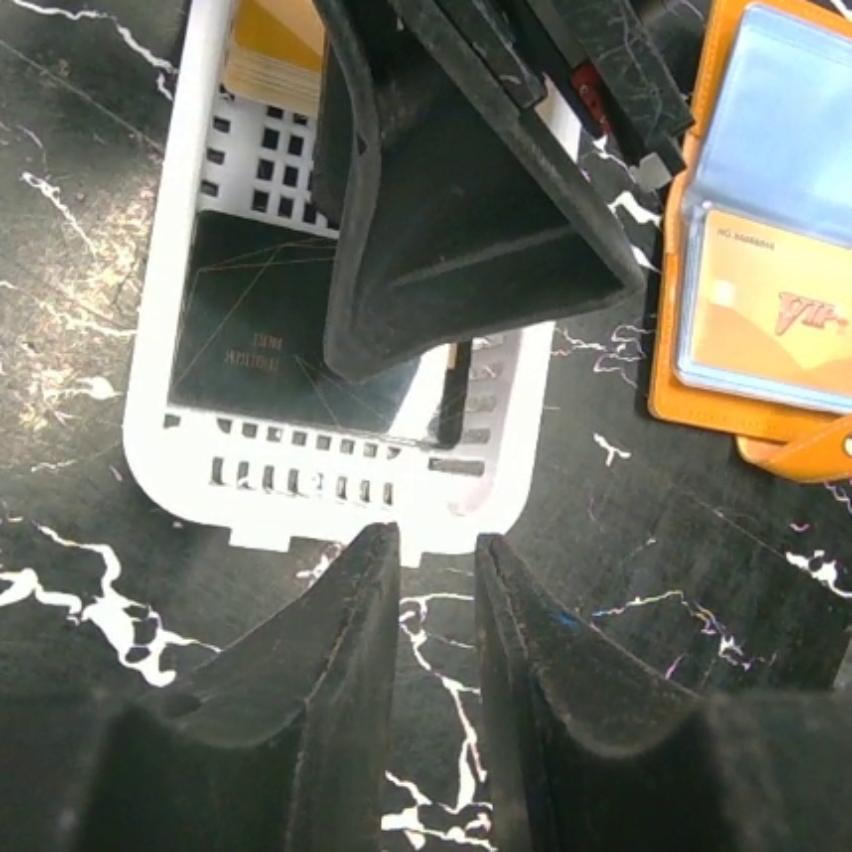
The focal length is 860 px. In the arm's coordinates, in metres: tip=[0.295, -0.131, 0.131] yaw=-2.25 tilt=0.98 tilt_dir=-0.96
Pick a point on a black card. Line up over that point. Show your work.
Black card: at (253, 370)
Going straight down, the gripper lands at: (313, 527)
Offset right in the picture ≈ -0.013 m
Offset up in the picture ≈ 0.043 m
Picture right, in the arm's axes = (cos(yaw), sin(yaw)) = (cos(-2.25), sin(-2.25)) = (-0.628, -0.778)
Picture up, in the arm's axes = (-sin(yaw), cos(yaw)) = (0.778, -0.628)
Move = offset right × picture right + offset up × picture up = -0.013 × (-0.628, -0.778) + 0.043 × (0.778, -0.628) = (0.042, -0.017) m
New position = tip + move = (0.295, -0.131) + (0.042, -0.017) = (0.337, -0.148) m
Length of the move = √(0.042² + (-0.017)²) = 0.045 m
Lined up before the move (within 0.02 m)? 0.045 ≥ 0.02, so no
